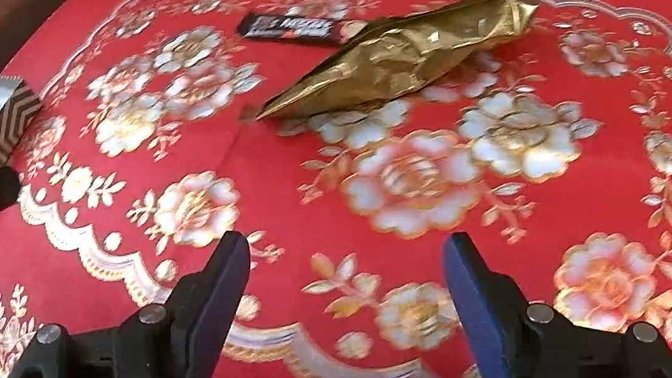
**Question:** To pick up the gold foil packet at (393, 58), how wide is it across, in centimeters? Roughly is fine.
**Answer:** 4 cm

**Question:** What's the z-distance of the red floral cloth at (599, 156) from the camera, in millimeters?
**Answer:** 160 mm

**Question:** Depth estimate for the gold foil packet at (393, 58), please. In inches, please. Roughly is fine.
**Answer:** 8 in

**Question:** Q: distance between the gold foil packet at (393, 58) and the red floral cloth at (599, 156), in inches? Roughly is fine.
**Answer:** 5 in

